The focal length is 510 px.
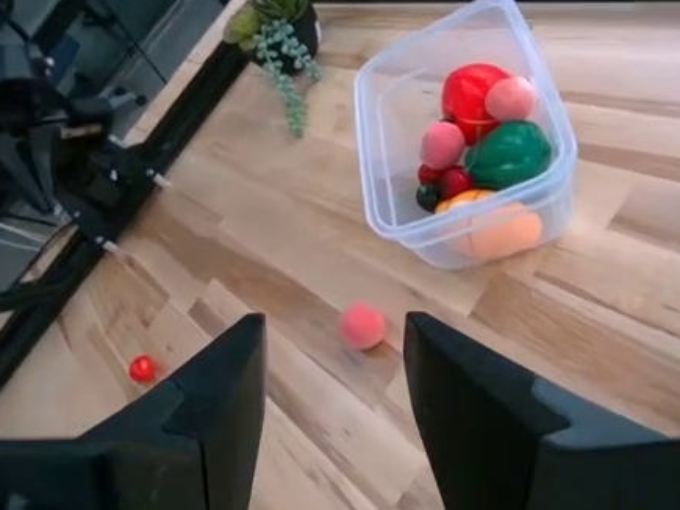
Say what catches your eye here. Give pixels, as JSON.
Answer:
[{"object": "clear tupperware", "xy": [469, 136]}]

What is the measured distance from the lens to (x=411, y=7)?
55.9 cm

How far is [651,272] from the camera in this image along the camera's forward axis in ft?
1.007

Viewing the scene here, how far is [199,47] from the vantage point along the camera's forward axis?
0.800 m

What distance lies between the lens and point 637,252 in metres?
0.316

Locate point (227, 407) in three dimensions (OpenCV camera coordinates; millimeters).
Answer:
(-15, 21, 68)

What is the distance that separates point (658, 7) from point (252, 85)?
442mm

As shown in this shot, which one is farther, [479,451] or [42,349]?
[42,349]

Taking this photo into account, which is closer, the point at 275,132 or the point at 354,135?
the point at 354,135

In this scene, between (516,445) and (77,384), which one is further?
(77,384)

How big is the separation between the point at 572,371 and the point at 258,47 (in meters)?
0.463

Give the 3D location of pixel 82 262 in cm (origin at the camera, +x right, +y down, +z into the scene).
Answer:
(-34.0, 0.9, 64.2)

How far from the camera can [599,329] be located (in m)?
0.307

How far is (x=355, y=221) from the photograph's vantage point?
44.5 centimetres

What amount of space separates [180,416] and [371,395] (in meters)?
0.310

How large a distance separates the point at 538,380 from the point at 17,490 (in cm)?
6.6

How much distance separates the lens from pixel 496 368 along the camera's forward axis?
0.262ft

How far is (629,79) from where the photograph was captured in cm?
37.6
